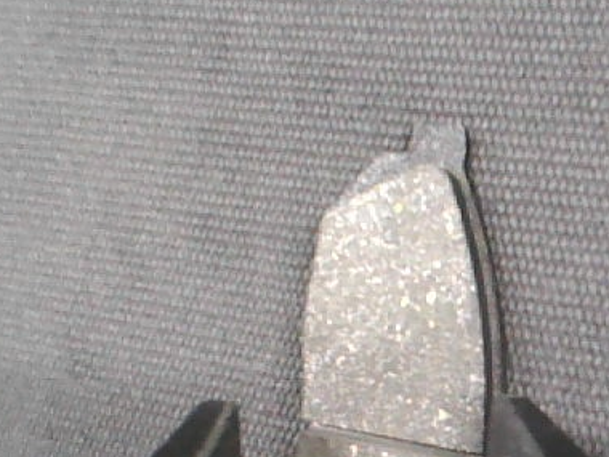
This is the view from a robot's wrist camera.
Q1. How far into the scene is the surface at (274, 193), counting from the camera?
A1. It's 16.1cm away.

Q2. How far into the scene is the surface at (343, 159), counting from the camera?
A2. It's 15.5cm away.

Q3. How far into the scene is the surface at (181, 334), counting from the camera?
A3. It's 16.6cm away.

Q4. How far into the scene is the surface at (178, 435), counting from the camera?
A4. It's 10.3cm away.

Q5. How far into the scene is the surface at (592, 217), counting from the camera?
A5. It's 13.7cm away.

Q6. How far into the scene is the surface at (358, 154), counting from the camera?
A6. It's 15.4cm away.

